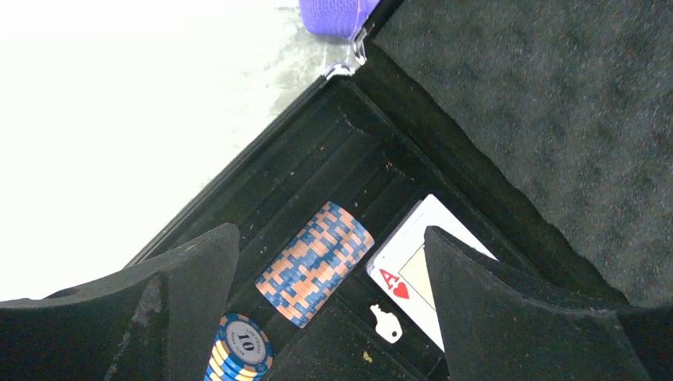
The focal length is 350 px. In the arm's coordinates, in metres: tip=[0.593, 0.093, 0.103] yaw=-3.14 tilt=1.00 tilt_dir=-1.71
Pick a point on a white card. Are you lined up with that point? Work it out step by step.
White card: pixel (396, 266)
Going straight down, the gripper lands at: (314, 231)
Offset right in the picture ≈ 0.057 m
Offset up in the picture ≈ -0.023 m
Picture right, in the arm's axes = (cos(yaw), sin(yaw)) = (cos(-3.14), sin(-3.14)) = (-1.000, -0.002)
Picture up, in the arm's axes = (-sin(yaw), cos(yaw)) = (0.002, -1.000)
Move = offset right · picture right + offset up · picture up = 0.057 · (-1.000, -0.002) + (-0.023) · (0.002, -1.000) = (-0.057, 0.023) m
New position = tip + move = (0.593, 0.093) + (-0.057, 0.023) = (0.536, 0.116) m
Distance to move = √((-0.057)² + 0.023²) = 0.061 m
Lined up (within 0.02 m)? 0.061 ≥ 0.02, so no
